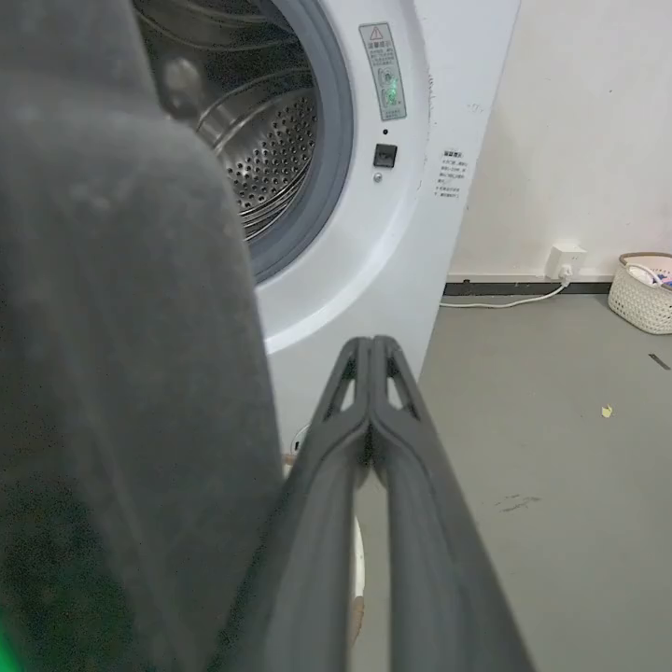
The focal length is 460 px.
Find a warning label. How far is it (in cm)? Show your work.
Pixel: (450, 183)
Edge pixels: (448, 197), (457, 150)
Size in pixels = √((457 - 448)² + (197 - 150)²) = 48 px
Actual size ≈ 4.6 cm
Depth = focal length × actual size / size in pixels = 460 × 4.6 / 48 = 44.1 cm
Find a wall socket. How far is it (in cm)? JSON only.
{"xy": [567, 255], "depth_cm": 127.2}
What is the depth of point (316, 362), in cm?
54.7
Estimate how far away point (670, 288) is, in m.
1.20
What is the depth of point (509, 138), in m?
1.05
